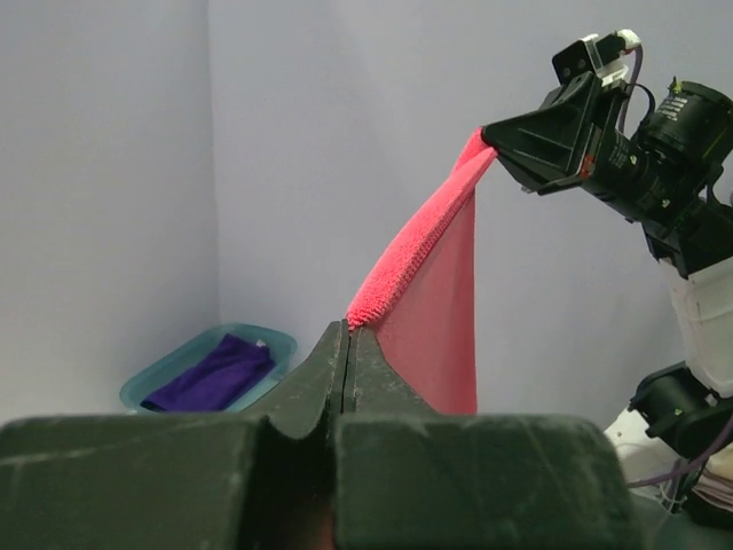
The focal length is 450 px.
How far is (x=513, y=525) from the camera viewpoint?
0.096ft

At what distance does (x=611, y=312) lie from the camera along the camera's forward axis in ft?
2.64

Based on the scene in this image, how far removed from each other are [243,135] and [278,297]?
370 millimetres

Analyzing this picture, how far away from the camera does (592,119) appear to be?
15.18 inches

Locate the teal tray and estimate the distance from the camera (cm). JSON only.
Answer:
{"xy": [150, 384], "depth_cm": 93.1}

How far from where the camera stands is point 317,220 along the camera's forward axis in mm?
957

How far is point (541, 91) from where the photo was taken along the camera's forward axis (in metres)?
0.73

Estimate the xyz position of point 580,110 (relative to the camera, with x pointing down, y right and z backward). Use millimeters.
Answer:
(-147, 180, -381)

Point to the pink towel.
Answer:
[430,264]

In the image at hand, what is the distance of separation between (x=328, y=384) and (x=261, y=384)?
994 millimetres

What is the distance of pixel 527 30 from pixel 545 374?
24.37 inches

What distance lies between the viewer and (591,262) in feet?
2.59

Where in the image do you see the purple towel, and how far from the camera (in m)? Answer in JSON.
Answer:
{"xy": [212, 374], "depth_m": 1.016}

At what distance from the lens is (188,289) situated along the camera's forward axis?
100.7 centimetres

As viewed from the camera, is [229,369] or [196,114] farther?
[229,369]

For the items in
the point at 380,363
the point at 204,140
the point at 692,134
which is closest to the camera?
the point at 380,363

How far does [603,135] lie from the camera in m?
0.37

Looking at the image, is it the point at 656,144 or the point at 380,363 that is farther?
the point at 656,144

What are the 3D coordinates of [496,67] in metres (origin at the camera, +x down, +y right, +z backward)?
(-0.357, 0.211, -0.741)

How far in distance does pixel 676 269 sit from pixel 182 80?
873 mm
